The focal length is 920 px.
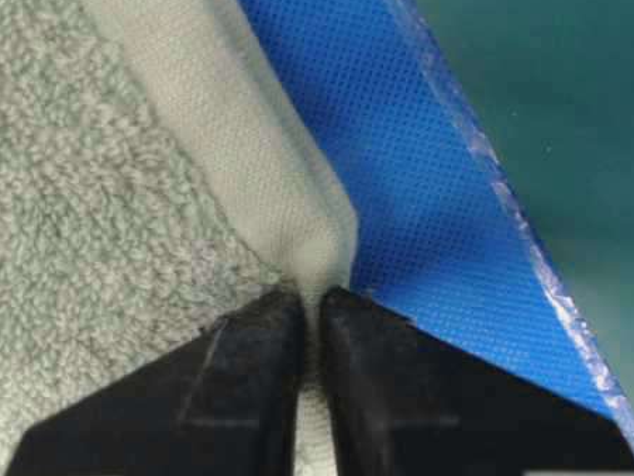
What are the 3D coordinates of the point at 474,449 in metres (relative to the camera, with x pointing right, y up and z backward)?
(0.014, -0.019, -0.084)

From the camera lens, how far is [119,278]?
0.146m

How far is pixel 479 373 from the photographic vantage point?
0.340ft

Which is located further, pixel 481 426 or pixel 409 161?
pixel 409 161

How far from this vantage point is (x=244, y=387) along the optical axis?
98 millimetres

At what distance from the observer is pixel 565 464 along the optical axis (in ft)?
0.267

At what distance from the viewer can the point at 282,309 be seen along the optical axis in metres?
0.139

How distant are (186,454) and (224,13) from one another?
8.0cm

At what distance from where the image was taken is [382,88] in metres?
0.146

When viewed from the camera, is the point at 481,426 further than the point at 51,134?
No

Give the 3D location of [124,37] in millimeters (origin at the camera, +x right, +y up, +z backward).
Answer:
(-29, 30, -140)

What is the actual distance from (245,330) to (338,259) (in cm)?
2.4

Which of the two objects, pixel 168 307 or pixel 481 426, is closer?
pixel 481 426

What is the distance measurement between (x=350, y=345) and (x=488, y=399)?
0.026m

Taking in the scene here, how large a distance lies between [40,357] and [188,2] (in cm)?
6.5

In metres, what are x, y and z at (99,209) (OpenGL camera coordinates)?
(-0.034, 0.005, -0.144)

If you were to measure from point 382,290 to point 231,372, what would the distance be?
55 mm

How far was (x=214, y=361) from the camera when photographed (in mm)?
107

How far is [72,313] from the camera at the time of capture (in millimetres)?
150

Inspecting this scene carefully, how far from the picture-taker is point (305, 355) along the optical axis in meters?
0.141
